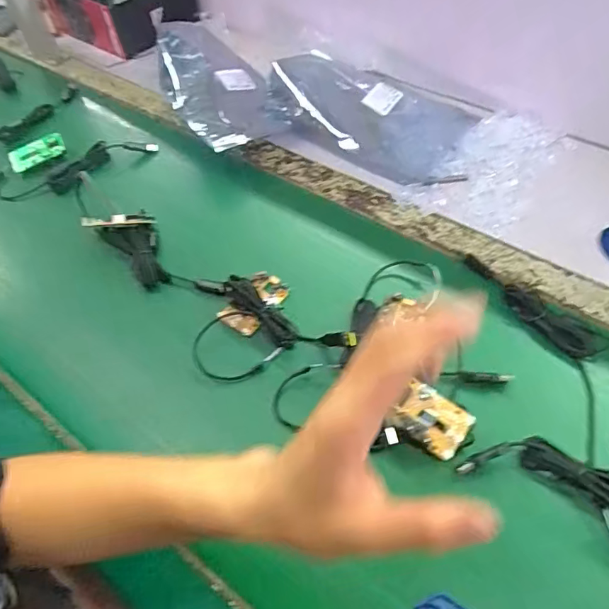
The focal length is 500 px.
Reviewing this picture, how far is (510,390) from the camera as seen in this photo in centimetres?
47.4

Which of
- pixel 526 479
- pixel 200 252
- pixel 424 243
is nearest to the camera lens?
pixel 526 479

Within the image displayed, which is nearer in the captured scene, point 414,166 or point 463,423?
point 463,423

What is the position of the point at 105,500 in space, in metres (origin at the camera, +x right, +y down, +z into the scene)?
(-0.130, 0.128, 0.324)

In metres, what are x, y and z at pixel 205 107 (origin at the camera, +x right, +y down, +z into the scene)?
(-0.149, -0.295, 0.740)

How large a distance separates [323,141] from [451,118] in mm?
192

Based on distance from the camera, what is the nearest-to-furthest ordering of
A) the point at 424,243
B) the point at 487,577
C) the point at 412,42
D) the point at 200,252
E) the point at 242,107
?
the point at 487,577 < the point at 424,243 < the point at 200,252 < the point at 242,107 < the point at 412,42

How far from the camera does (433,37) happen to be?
4.428ft

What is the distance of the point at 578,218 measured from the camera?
60.0 centimetres

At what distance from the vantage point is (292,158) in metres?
0.713

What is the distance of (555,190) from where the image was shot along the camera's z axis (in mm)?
632

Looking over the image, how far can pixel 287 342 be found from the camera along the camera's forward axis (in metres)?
0.520

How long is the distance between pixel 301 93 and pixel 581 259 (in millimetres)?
449

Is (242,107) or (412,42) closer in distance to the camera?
(242,107)

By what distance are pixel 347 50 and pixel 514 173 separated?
35.50 inches

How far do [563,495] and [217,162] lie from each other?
23.10 inches

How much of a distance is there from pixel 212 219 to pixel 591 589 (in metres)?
0.550

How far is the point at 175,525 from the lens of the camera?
0.303m

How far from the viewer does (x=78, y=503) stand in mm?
329

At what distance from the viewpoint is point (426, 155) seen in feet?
2.172

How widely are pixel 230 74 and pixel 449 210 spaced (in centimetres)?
40.0

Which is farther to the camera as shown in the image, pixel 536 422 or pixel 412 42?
pixel 412 42

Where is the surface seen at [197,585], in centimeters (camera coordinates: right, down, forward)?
(-8.5, 22.2, 39.1)
